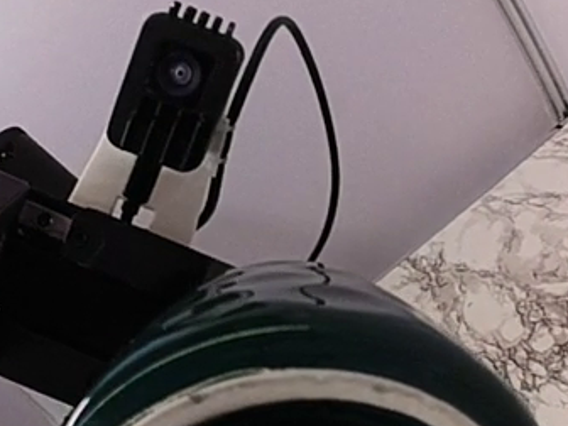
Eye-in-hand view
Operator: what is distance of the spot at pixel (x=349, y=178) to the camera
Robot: 81.6 cm
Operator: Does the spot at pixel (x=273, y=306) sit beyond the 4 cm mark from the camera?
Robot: yes
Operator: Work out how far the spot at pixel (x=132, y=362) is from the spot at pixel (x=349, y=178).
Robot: 75.8 cm
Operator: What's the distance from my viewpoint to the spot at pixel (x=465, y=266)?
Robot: 67.0 cm
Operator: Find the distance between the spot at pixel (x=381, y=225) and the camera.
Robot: 84.3 cm
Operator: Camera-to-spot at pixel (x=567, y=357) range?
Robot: 46.1 cm
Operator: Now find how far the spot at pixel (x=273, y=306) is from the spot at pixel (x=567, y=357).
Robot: 47.7 cm
